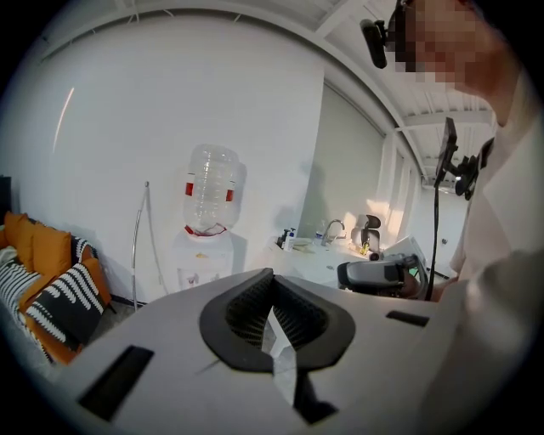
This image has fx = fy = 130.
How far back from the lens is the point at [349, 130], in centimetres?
approx. 126.8 cm
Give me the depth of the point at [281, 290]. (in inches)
approx. 3.6 in
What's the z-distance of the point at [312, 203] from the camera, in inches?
approx. 48.3 in
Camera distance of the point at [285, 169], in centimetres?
approx. 89.2 cm
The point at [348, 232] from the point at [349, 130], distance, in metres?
approx. 1.331 m
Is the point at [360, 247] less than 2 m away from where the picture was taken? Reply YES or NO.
YES
